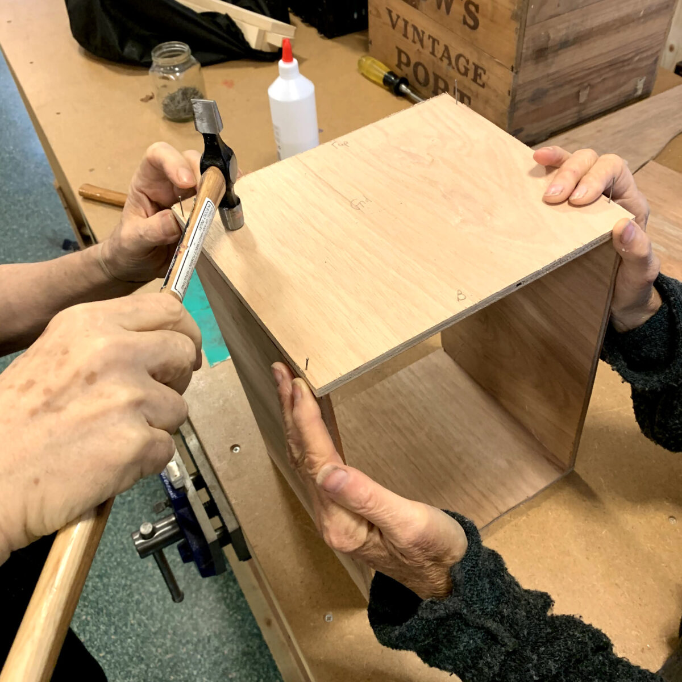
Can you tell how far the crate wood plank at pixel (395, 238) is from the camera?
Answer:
Estimated at 70.4 centimeters.
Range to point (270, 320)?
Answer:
Point (270, 320) sits about 66.7 centimeters away.
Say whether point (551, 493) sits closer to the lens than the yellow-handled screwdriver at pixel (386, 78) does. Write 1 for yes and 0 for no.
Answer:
1
